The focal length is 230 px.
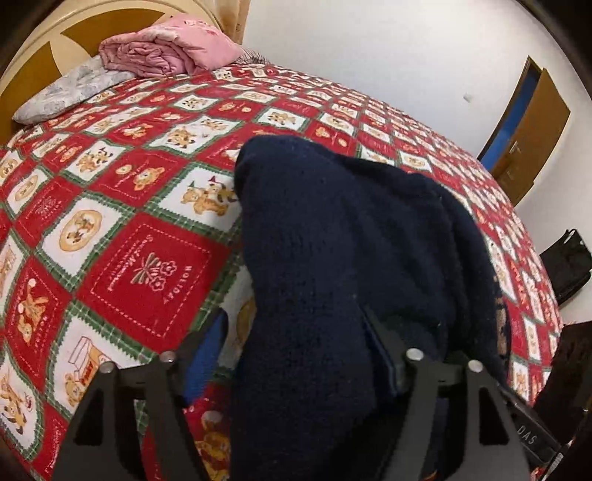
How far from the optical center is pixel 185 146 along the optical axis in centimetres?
24.0

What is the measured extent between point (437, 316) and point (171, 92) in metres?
0.618

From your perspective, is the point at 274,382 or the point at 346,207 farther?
the point at 346,207

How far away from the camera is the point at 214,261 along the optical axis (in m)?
0.156

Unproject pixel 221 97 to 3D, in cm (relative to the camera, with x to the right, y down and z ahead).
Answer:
(-14.7, -33.7, 39.2)

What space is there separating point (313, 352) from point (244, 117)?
0.384 metres

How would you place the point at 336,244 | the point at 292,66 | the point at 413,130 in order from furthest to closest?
1. the point at 292,66
2. the point at 413,130
3. the point at 336,244

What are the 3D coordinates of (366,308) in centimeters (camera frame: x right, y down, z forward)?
(3.7, 2.6, 10.1)

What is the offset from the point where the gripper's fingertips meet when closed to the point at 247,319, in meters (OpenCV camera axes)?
(-0.026, 0.008, 0.007)

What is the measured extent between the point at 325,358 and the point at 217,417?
78mm

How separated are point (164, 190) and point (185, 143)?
10.2cm

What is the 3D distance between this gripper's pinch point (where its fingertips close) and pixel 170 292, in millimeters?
78

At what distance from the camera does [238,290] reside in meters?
0.147

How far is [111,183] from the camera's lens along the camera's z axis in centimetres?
17.5

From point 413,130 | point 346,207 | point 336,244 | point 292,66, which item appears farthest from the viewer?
point 292,66

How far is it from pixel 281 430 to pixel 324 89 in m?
0.941

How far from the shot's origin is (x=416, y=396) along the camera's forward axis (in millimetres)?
51

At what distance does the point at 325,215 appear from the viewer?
117 millimetres

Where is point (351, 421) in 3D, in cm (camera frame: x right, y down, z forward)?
(2.2, 6.1, 6.2)

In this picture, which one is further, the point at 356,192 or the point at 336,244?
the point at 356,192

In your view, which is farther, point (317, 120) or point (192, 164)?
point (317, 120)

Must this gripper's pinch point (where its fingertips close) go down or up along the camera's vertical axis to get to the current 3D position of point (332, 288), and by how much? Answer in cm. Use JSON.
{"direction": "up", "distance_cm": 1.9}

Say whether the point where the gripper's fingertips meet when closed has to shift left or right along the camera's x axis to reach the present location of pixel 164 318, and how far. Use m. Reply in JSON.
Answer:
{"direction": "left", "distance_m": 0.078}

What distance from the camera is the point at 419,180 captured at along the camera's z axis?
0.549ft

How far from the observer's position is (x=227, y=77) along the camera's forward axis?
0.530 metres

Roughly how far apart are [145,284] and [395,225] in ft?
0.574

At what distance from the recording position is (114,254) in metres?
0.135
